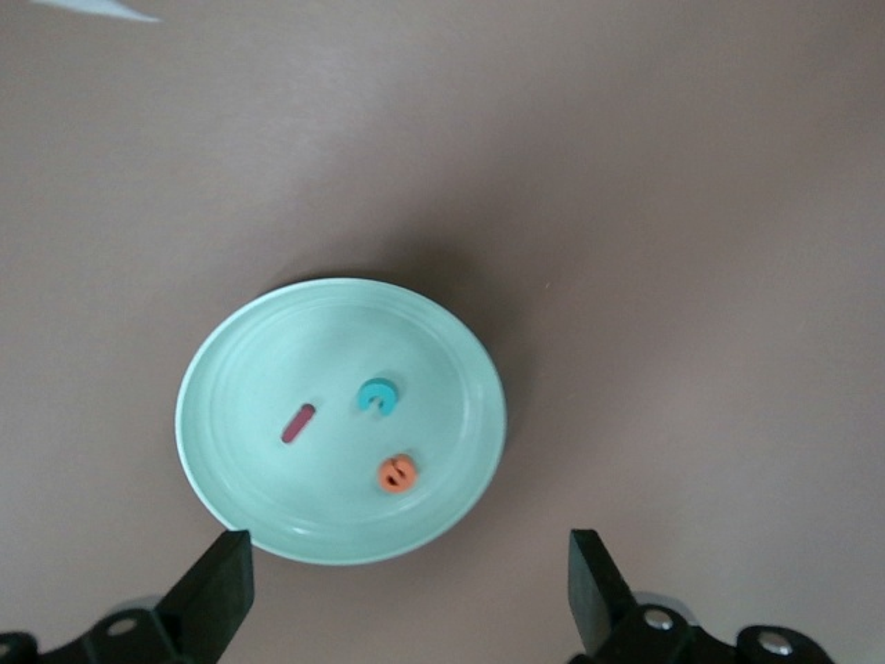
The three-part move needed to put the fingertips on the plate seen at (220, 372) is 13 centimeters left, 3 centimeters up and 16 centimeters forward.
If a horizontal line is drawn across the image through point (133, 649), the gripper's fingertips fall above it.
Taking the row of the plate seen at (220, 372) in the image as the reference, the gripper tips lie below it.
